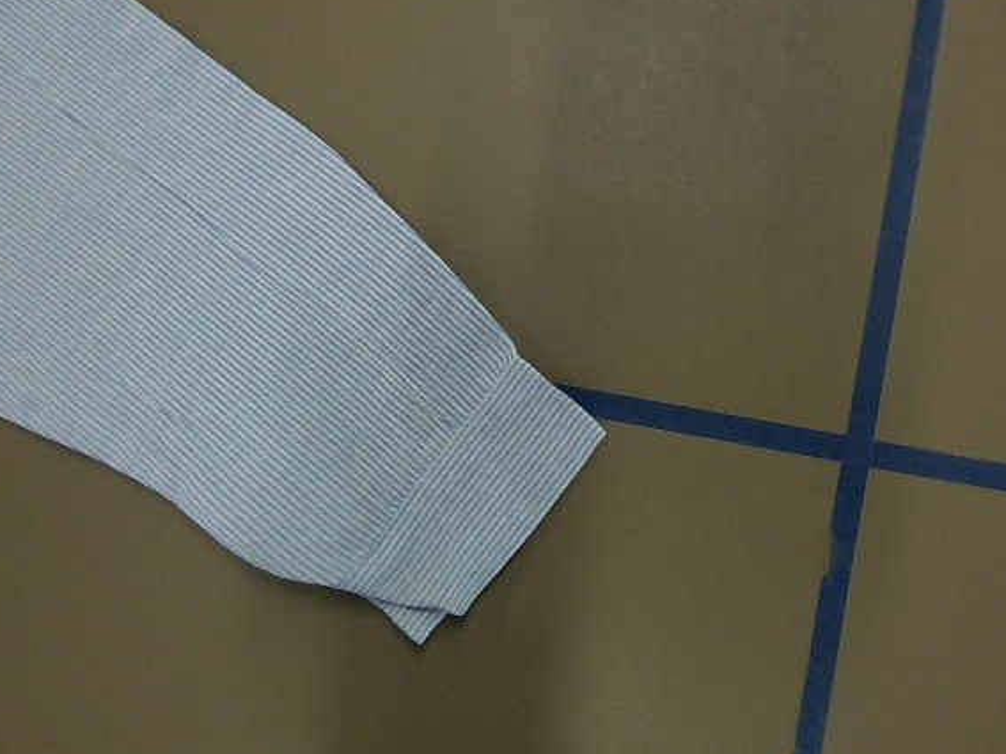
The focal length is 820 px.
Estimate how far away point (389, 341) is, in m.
0.307
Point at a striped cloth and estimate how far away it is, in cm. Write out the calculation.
Pixel: (206, 309)
Edge pixels: (91, 455), (323, 144)
Apparent span = √((323 − 91)² + (455 − 144)²) = 388 px
True span ≈ 14.8 cm
Distance = focal length × true span / apparent span = 820 × 14.8 / 388 = 31.3 cm
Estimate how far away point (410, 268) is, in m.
0.308
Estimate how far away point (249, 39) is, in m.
0.320
